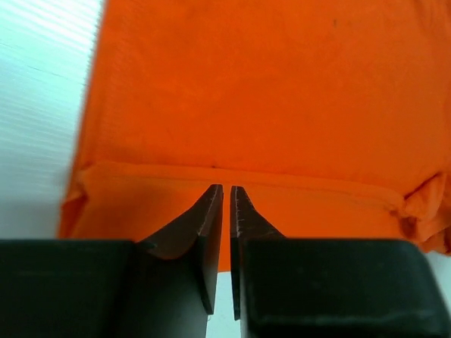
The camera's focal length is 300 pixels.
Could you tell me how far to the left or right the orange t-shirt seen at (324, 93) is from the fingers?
right 0.084 m
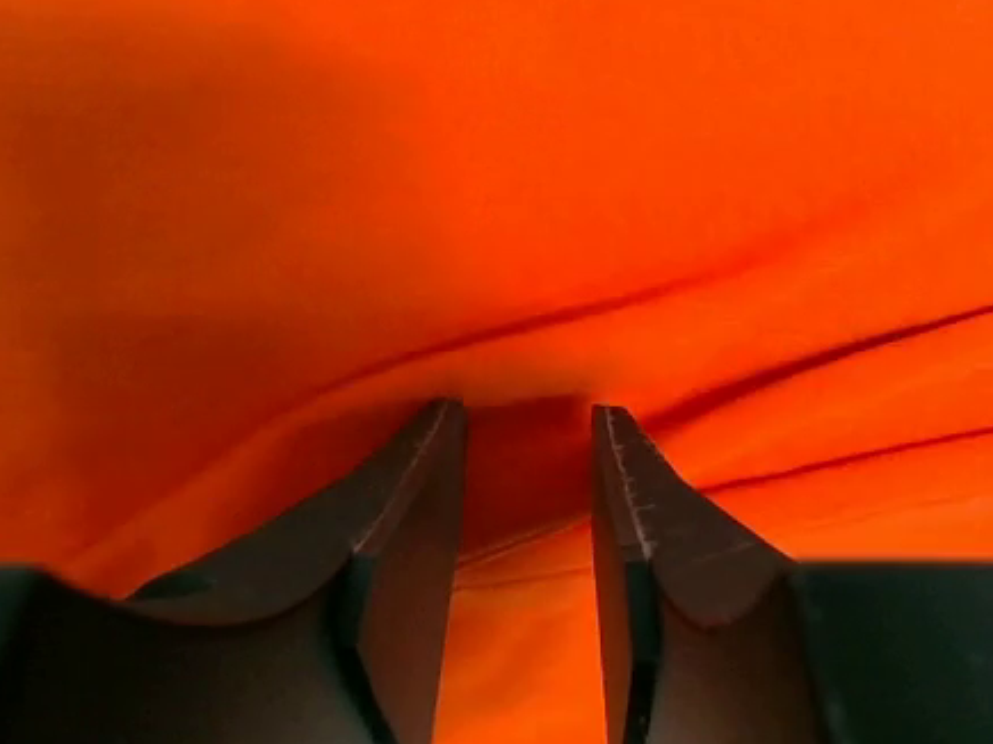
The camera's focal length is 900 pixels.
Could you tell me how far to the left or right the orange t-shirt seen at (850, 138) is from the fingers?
right 0.058 m
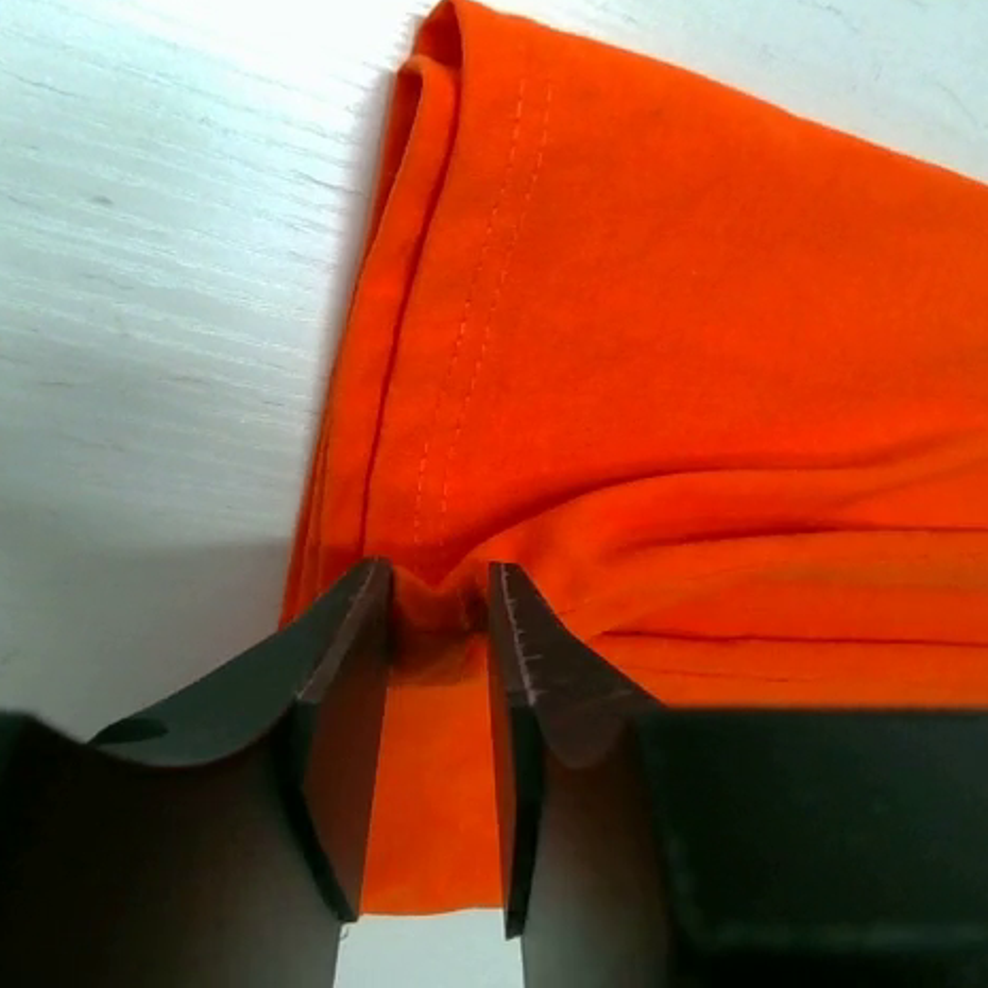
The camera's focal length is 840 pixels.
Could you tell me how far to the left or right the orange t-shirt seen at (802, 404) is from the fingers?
right 0.082 m
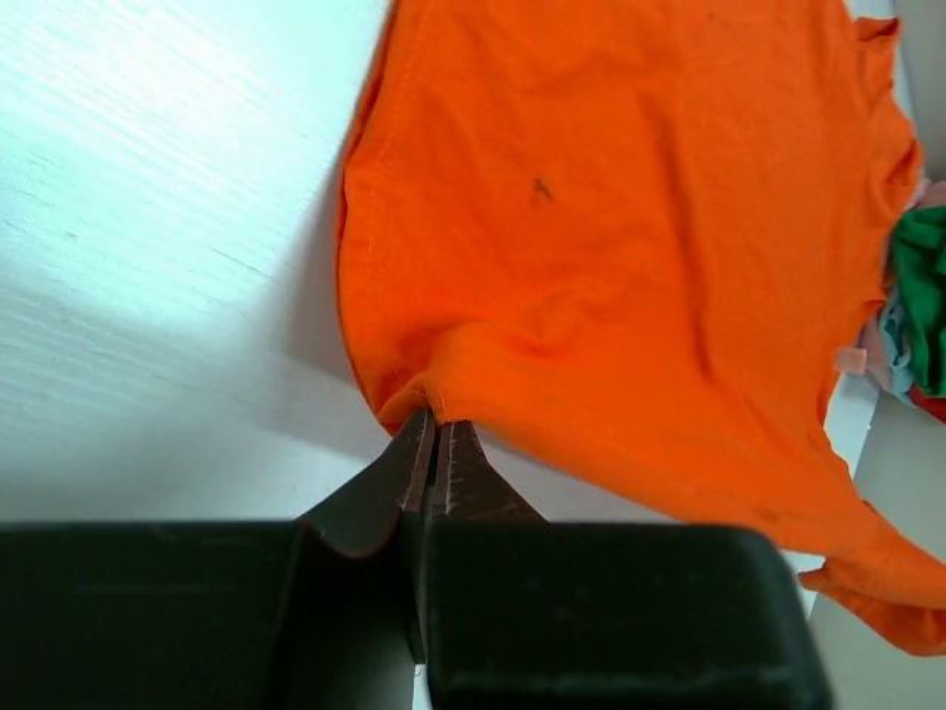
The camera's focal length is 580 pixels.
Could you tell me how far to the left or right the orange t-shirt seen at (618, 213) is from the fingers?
right 0.084 m
